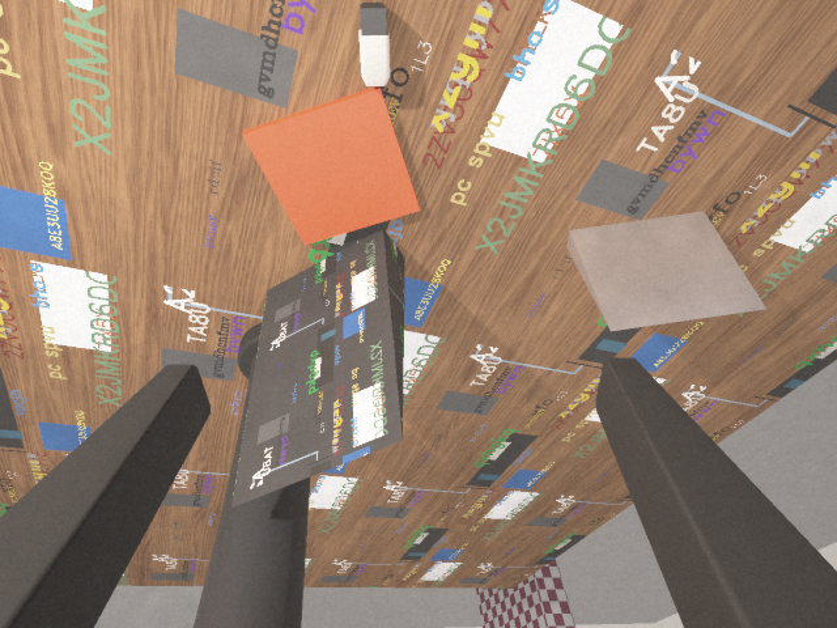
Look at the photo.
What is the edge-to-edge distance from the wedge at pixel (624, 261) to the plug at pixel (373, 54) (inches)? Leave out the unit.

7.9

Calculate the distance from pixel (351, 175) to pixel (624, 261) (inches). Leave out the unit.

9.0

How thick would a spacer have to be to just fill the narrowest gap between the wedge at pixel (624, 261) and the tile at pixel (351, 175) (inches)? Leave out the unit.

5.3

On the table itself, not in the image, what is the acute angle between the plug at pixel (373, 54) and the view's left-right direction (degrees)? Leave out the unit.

89

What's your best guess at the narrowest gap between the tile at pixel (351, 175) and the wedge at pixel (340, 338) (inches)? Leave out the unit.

0.4

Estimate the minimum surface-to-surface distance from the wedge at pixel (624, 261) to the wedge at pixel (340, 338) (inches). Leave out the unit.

5.7

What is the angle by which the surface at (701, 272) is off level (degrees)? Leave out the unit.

80

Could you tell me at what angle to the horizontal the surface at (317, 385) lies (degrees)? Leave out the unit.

90

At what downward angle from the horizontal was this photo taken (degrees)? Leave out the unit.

45

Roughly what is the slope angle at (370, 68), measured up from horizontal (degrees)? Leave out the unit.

2

